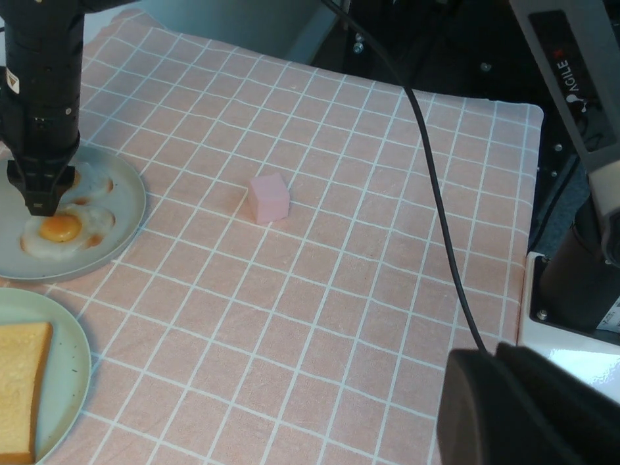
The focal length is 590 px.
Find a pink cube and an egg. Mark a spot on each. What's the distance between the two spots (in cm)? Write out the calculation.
Pink cube: at (267, 198), depth ≈ 62.4 cm
Egg: at (57, 235), depth ≈ 60.2 cm
Gap across the image ≈ 21.7 cm
Depth gap = 62.4 - 60.2 = 2.2 cm
Straight-line distance = √(gap across the image² + depth gap²) = √(21.7² + 2.2²) = 21.8 cm
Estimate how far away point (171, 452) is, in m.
0.468
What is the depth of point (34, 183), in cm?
53.8
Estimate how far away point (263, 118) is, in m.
0.781
